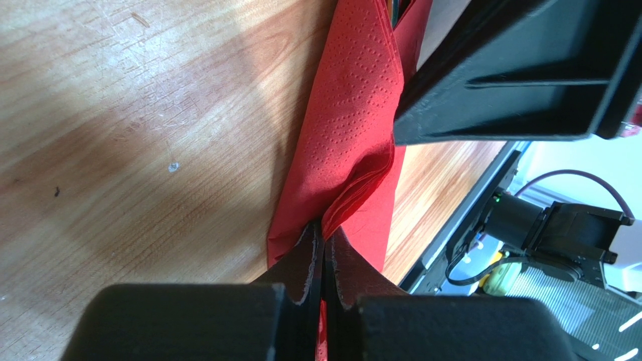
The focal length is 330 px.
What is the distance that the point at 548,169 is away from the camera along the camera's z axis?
70.7cm

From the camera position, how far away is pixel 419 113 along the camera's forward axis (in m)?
0.128

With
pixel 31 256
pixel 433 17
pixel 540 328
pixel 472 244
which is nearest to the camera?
pixel 540 328

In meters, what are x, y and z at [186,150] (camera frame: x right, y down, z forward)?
(-0.039, -0.009, 0.091)

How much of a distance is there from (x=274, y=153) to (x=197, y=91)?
0.123 ft

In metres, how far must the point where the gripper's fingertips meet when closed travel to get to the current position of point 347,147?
0.045

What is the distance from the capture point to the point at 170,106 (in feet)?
0.271

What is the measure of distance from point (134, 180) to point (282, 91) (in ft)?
0.171

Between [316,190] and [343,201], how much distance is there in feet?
0.039

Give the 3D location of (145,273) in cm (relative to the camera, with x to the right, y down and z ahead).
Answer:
(-5.5, 2.7, 9.8)

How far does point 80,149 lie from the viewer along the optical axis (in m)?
0.072

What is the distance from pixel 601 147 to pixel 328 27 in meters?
0.718

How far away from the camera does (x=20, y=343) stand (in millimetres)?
80

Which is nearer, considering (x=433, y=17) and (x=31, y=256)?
(x=31, y=256)

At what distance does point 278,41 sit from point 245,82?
16 mm

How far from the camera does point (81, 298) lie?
8.7 cm

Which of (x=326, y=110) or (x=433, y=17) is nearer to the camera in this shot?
(x=326, y=110)

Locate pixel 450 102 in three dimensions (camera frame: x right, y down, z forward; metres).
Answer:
(0.049, -0.032, 0.128)

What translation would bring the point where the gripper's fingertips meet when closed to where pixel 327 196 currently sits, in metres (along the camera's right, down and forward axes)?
(0.001, -0.014, -0.021)

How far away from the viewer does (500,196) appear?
42.7cm

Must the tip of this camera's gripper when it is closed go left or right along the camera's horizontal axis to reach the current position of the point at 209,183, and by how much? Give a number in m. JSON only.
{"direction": "left", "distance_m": 0.036}

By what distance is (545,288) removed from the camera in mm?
3853

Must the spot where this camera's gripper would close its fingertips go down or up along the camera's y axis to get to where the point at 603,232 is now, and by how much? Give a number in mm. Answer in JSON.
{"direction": "down", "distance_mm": 34}

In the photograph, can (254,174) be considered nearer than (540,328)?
No

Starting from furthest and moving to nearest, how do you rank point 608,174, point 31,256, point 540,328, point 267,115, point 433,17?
point 608,174 > point 433,17 > point 267,115 > point 31,256 > point 540,328

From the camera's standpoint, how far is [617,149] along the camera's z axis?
23.26 inches
